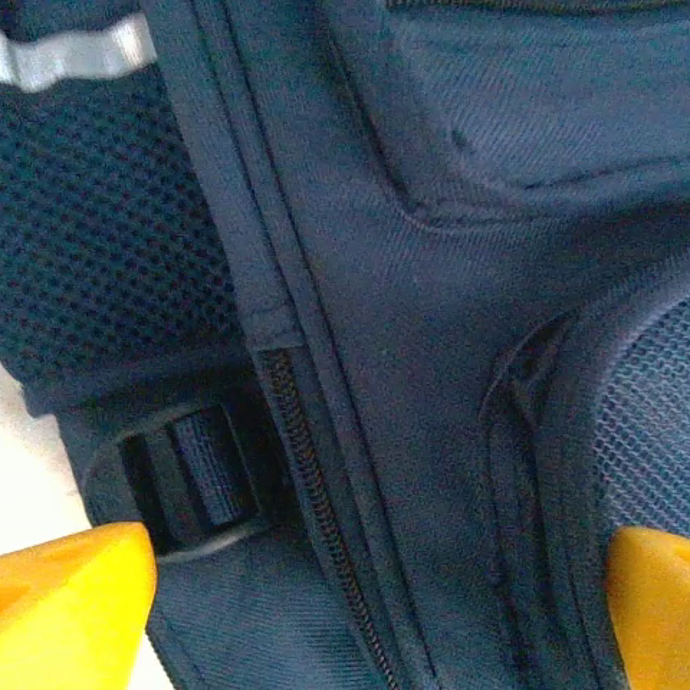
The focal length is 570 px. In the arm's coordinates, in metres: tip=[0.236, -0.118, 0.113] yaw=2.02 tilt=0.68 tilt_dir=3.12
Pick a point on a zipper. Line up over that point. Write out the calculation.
Zipper: pixel (276, 362)
Going straight down, the gripper lands at: (338, 531)
Offset right in the picture: about -0.013 m
Offset up in the picture: about 0.034 m
Picture right, in the arm's axes = (cos(yaw), sin(yaw)) = (cos(2.02), sin(2.02)) = (-0.434, 0.901)
Picture up, in the arm's axes = (-sin(yaw), cos(yaw)) = (-0.901, -0.434)
Move = offset right * picture right + offset up * picture up = -0.013 * (-0.434, 0.901) + 0.034 * (-0.901, -0.434) = (-0.025, -0.026) m
New position = tip + move = (0.236, -0.118) + (-0.025, -0.026) = (0.211, -0.144) m
Distance to move = sqrt((-0.025)^2 + (-0.026)^2) = 0.036 m
Lined up already (within 0.02 m)? 0.036 >= 0.02, so no
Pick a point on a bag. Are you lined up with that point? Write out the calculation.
Bag: pixel (407, 351)
Going straight down, the gripper lands at: (338, 531)
Offset right in the picture: about 0.011 m
Offset up in the picture: about 0.037 m
Picture right, in the arm's axes = (cos(yaw), sin(yaw)) = (cos(2.02), sin(2.02)) = (-0.434, 0.901)
Picture up, in the arm's axes = (-sin(yaw), cos(yaw)) = (-0.901, -0.434)
Move = offset right * picture right + offset up * picture up = 0.011 * (-0.434, 0.901) + 0.037 * (-0.901, -0.434) = (-0.038, -0.006) m
New position = tip + move = (0.236, -0.118) + (-0.038, -0.006) = (0.198, -0.124) m
Distance to move = sqrt((-0.038)^2 + (-0.006)^2) = 0.038 m
Lined up (within 0.02 m)? 0.038 >= 0.02, so no
